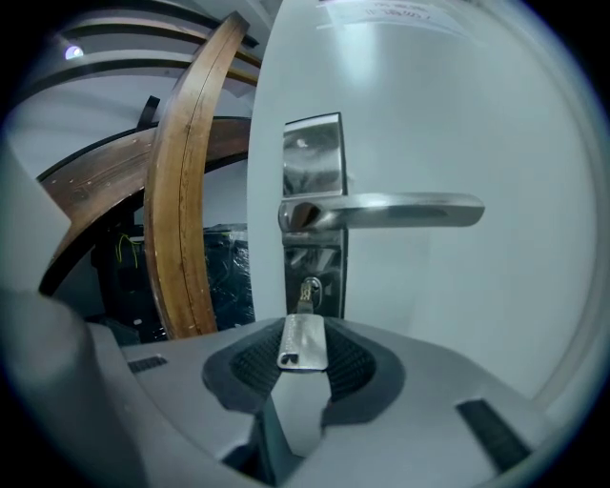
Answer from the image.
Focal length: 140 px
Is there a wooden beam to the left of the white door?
Yes, a brown wooden beam stands to the left of the door.
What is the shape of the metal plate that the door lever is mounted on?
A tall, narrow rectangle
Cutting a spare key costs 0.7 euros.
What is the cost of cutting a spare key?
0.7 euros
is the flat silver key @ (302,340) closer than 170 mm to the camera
Yes
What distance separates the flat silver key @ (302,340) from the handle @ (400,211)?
Straight line: 98 mm.
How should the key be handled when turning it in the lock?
Grip its flat head firmly, keep it straight in line with the lock, and turn it gently without bending it.
